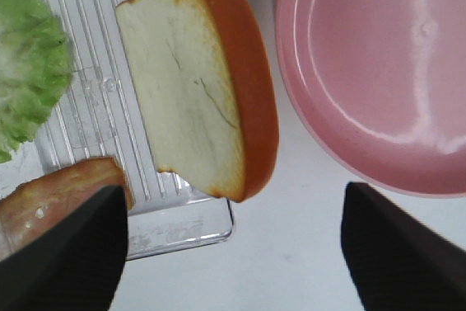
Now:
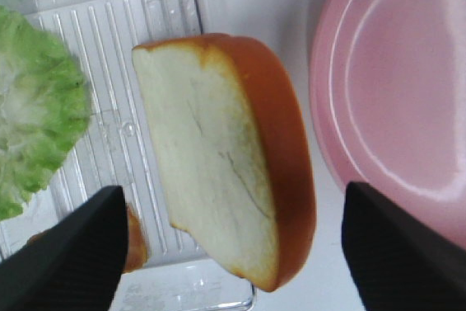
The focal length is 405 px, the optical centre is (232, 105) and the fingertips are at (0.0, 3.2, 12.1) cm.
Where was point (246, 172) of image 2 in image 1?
[216, 91]
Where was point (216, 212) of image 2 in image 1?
[194, 140]
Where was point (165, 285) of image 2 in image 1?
[150, 226]
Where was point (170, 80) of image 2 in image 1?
[149, 26]
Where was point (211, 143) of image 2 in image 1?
[187, 74]
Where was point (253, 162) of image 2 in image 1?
[221, 79]
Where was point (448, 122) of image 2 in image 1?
[402, 70]
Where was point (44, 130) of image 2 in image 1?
[29, 86]
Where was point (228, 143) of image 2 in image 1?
[200, 69]
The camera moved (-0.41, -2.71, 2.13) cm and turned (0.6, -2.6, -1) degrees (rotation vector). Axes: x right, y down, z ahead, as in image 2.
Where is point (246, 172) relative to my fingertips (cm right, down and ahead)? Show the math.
In image 1: (216, 91)
Lens distortion: small
Without the rotation = (216, 91) rotated by (-0.6, 2.6, 1) degrees = (235, 95)
Parallax in y = 95 - 172 = -77 px
Pixels from centre = 95 - 105 = -10 px
Depth = (focal length * move down - pixels from centre * move ahead) / parallax = (405 * (-2.71) - (-10) * 2.13) / (-77) = (-1097.55 - (-21.3)) / (-77) = -1076.25 / (-77) = 14.0 cm
Right of the camera = (x - centre x) * depth / focal length = (246 - 232) * 14.0 / 405 = 0.5 cm
Down from the camera = (y - centre y) * depth / focal length = (172 - 105) * 14.0 / 405 = 2.3 cm
Offset = (right, down, depth) - fingertips = (0.5, 2.3, 14.0) - (0.0, 3.2, 12.1) = (0.5, -0.9, 1.9) cm
If I closed now, would that point be between the fingertips? no
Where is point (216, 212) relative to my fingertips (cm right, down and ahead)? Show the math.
In image 1: (194, 140)
Lens distortion: small
Without the rotation = (194, 140) rotated by (-0.6, 2.6, 1) degrees = (212, 144)
Parallax in y = 144 - 212 = -68 px
Pixels from centre = 144 - 105 = 39 px
Depth = (focal length * move down - pixels from centre * move ahead) / parallax = (405 * (-2.71) - 39 * 2.13) / (-68) = (-1097.55 - 83.07) / (-68) = -1180.62 / (-68) = 17.4 cm
Right of the camera = (x - centre x) * depth / focal length = (216 - 232) * 17.4 / 405 = -0.7 cm
Down from the camera = (y - centre y) * depth / focal length = (212 - 105) * 17.4 / 405 = 4.6 cm
Offset = (right, down, depth) - fingertips = (-0.7, 4.6, 17.4) - (0.0, 3.2, 12.1) = (-0.7, 1.4, 5.3) cm
If I closed now, would that point be between the fingertips? no
